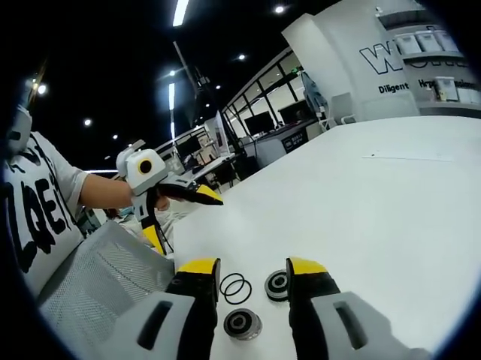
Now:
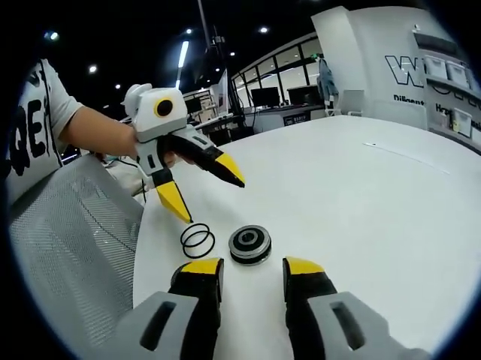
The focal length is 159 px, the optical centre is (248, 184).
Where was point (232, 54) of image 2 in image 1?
[218, 87]
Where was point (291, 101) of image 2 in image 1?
[285, 121]
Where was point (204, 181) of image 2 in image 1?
[225, 231]
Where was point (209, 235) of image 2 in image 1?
[245, 282]
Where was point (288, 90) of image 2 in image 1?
[279, 111]
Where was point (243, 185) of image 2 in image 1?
moved
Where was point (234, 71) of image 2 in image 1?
[224, 104]
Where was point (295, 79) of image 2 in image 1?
[283, 98]
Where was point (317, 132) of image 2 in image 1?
[317, 155]
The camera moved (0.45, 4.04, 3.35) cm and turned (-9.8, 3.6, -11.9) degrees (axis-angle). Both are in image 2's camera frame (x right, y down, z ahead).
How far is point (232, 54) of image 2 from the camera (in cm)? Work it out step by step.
Match in image 1: (218, 87)
Lens distortion: too large to triangulate
Depth ≈ 302.9 cm
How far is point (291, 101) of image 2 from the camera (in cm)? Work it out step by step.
Match in image 1: (285, 121)
Lens distortion: too large to triangulate
Depth ≈ 267.3 cm
